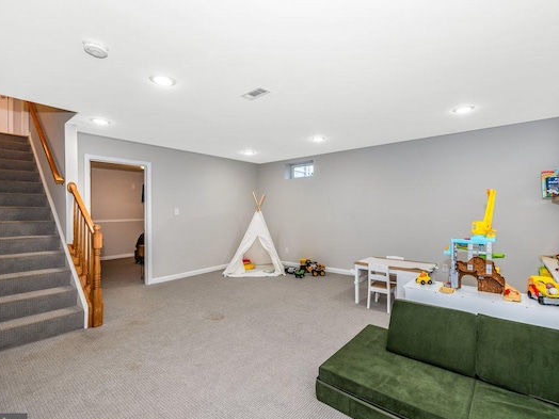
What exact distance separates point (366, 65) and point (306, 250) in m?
4.44

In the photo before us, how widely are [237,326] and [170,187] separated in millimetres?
3213

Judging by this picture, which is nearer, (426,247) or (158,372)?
(158,372)

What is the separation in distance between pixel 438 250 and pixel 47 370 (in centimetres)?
497

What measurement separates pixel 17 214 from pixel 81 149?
3.99 feet

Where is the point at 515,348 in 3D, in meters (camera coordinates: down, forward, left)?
(0.84, 1.57, -1.43)

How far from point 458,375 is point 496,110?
10.1ft

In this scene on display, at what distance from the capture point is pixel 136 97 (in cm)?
300

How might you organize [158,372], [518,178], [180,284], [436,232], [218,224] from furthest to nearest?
[218,224]
[180,284]
[436,232]
[518,178]
[158,372]

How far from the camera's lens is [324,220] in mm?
5813

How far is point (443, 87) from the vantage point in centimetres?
260

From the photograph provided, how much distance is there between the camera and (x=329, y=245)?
576cm

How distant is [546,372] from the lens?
1453 mm

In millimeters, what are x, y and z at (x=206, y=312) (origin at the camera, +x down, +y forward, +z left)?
(1377, 3733, 954)

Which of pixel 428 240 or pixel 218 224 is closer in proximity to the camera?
pixel 428 240

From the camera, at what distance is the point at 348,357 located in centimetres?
197

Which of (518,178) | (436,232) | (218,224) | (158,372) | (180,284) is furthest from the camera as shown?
(218,224)

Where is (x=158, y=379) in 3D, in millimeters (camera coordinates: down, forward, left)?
(1396, 2332, 984)

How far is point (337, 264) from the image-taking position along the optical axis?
5.65 metres

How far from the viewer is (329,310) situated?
3674 mm

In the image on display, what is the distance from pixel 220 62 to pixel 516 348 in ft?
9.33

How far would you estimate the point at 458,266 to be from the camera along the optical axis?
2366 mm

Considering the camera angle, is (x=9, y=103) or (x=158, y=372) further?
(x=9, y=103)
